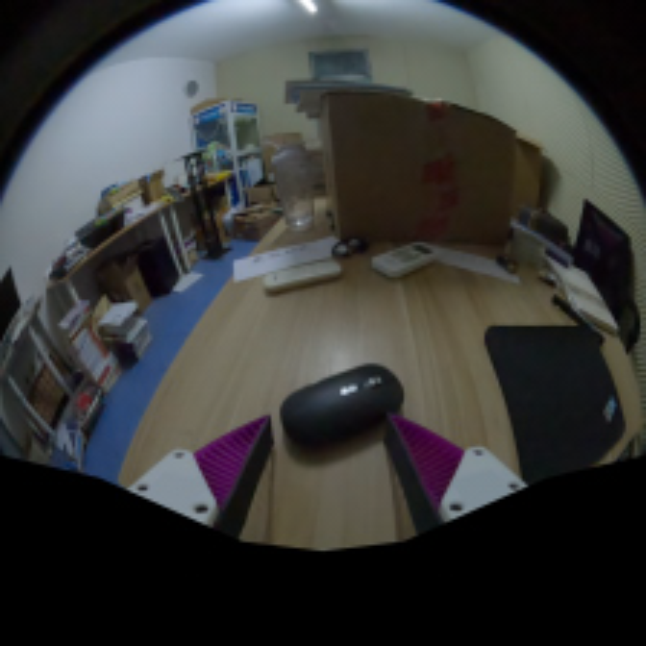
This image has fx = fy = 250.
To grasp the dark computer mouse at (x=344, y=405), the gripper must open about 0.046 m.
